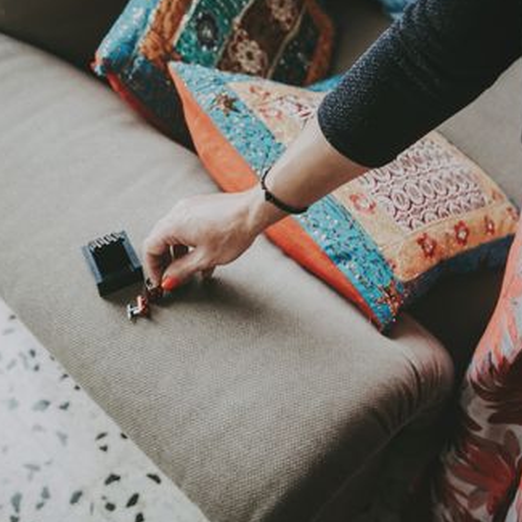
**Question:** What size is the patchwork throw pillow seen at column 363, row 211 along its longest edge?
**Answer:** 0.412 m end to end.

